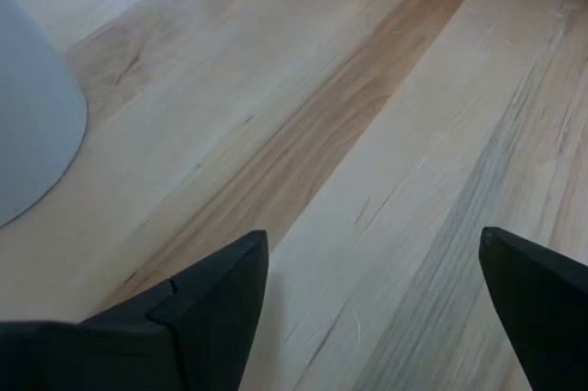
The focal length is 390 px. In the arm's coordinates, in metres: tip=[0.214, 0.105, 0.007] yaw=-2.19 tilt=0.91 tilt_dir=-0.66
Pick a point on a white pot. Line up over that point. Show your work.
White pot: at (18, 108)
Spot straight below the gripper: (367, 266)
Offset right in the image ≈ -0.105 m
Offset up in the image ≈ 0.036 m
Image right, in the arm's axes = (cos(yaw), sin(yaw)) = (cos(-2.19), sin(-2.19)) = (-0.580, -0.814)
Image up, in the arm's axes = (-sin(yaw), cos(yaw)) = (0.814, -0.580)
Move = offset right * image right + offset up * image up = -0.105 * (-0.580, -0.814) + 0.036 * (0.814, -0.580) = (0.090, 0.065) m
New position = tip + move = (0.214, 0.105) + (0.090, 0.065) = (0.304, 0.170) m
Distance to move = sqrt(0.090^2 + 0.065^2) = 0.111 m
Lined up to begin with (within 0.02 m)? 0.111 >= 0.02, so no
